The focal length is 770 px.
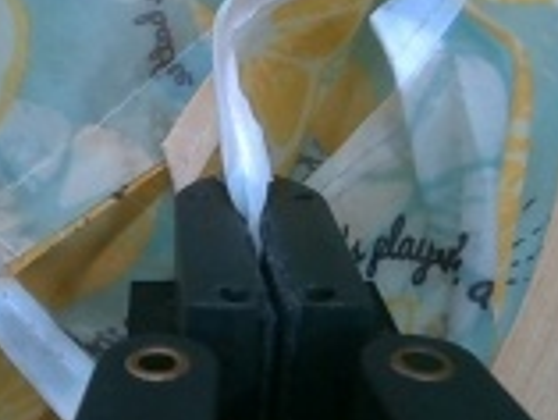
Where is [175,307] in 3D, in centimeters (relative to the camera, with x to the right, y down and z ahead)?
(-1.1, 1.1, 8.3)

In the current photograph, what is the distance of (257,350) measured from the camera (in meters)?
0.079

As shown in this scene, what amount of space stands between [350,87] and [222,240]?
48 millimetres

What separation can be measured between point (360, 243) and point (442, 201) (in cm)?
1.3

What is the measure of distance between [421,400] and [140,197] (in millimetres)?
62

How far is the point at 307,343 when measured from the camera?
0.256 ft

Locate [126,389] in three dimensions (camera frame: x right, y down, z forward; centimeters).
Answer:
(-1.4, 1.6, 6.7)

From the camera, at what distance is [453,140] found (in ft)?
0.359

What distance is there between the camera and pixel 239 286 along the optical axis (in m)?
0.081

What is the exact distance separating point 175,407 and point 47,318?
0.050 metres

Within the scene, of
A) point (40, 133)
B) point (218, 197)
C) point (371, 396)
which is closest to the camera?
point (371, 396)

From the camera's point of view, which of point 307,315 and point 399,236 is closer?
point 307,315

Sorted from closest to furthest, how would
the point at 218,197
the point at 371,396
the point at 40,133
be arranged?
the point at 371,396 < the point at 218,197 < the point at 40,133

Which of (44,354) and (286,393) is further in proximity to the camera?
(44,354)

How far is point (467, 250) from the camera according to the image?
0.108 m

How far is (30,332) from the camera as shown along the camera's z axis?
10.6cm

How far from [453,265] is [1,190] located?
0.268 ft

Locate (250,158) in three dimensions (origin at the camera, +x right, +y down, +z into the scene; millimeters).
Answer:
(-4, -7, 103)

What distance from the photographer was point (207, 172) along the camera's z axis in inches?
4.44

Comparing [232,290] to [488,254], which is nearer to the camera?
[232,290]

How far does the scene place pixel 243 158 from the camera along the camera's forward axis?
0.103 metres

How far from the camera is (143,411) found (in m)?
0.065

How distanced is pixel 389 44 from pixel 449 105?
1.4 cm
